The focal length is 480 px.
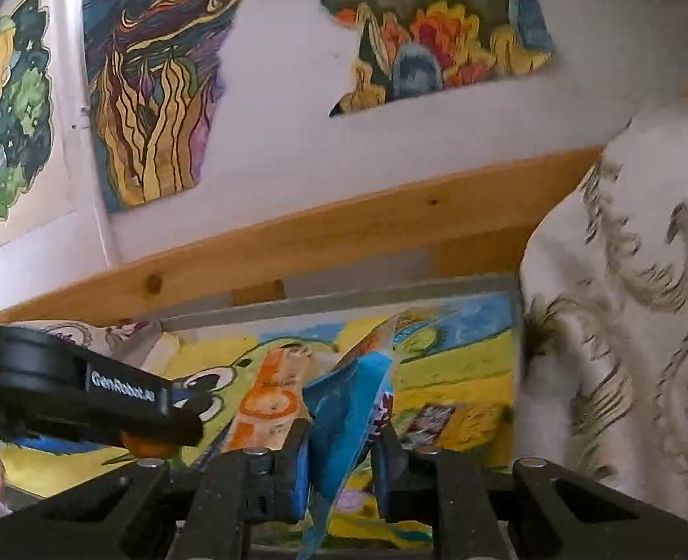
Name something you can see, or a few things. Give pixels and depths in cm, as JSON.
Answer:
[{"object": "crinkled blue snack bag", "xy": [346, 419], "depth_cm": 11.3}]

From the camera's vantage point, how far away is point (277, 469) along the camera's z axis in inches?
3.73

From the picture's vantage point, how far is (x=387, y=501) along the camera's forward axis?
0.091 m

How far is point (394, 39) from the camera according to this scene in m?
0.449

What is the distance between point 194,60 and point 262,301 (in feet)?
0.940

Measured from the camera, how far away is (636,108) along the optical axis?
1.344 feet

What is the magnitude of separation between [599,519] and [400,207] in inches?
13.98

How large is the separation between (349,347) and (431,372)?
0.080 m

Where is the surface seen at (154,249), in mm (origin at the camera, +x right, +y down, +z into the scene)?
(-220, -38, 533)

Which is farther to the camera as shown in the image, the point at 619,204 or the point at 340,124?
the point at 340,124

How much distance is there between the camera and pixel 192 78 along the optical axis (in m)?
0.492

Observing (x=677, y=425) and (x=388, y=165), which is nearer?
(x=677, y=425)

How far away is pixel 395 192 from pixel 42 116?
490mm

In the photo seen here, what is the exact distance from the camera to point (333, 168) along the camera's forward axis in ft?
1.582

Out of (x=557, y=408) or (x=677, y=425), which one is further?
(x=557, y=408)

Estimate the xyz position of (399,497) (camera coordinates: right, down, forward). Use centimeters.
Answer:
(1.1, 4.3, 8.9)

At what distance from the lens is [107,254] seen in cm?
54.3

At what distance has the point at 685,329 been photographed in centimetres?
18.0
